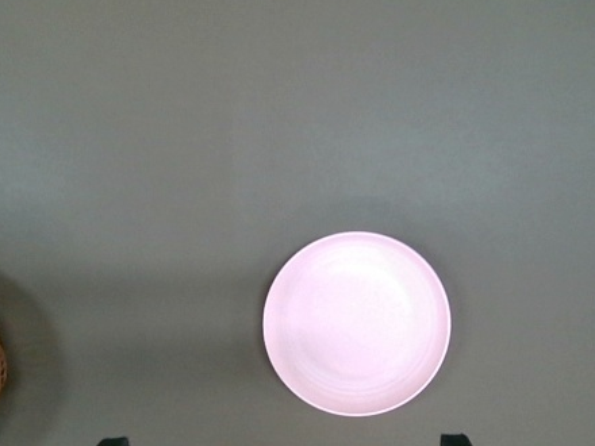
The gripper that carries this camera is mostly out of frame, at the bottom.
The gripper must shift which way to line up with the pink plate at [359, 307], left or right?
right
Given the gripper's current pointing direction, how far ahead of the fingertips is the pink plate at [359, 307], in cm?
39.9 centimeters
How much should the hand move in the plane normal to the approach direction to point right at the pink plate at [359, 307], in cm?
right by 5.5 centimeters; down by 4.3 centimeters
